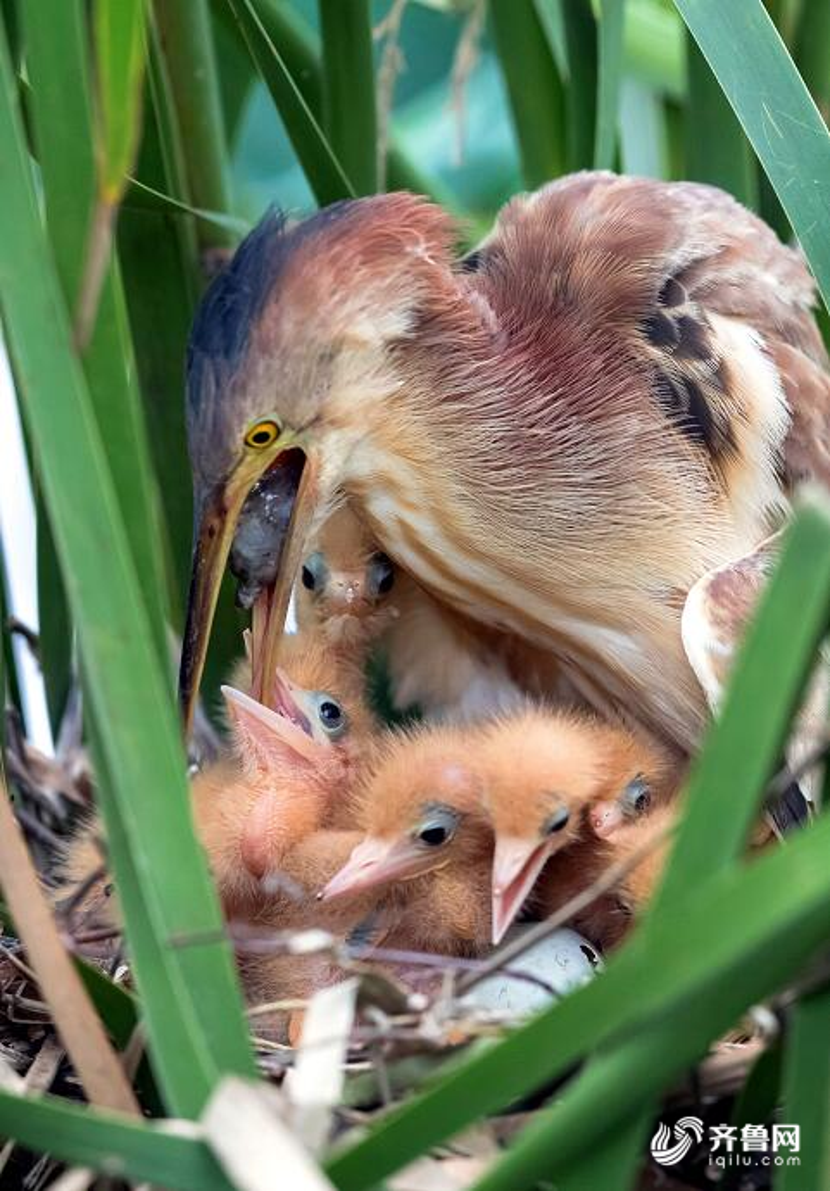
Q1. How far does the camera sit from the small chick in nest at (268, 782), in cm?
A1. about 53.3cm

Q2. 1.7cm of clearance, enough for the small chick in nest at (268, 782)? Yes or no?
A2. no

